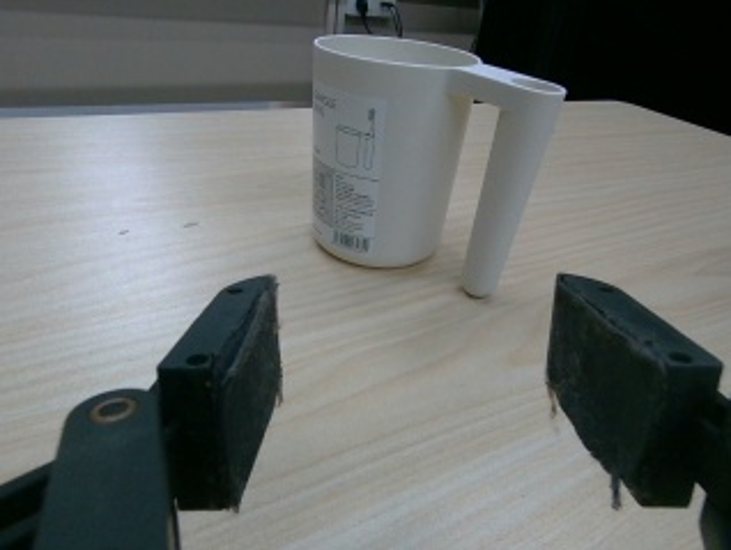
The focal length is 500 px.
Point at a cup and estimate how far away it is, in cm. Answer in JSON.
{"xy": [398, 86], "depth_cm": 19.7}
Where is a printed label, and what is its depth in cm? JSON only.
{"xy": [348, 116], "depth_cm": 20.9}
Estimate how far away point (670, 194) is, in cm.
38.9
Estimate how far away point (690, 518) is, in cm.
14.8
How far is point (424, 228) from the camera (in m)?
0.241
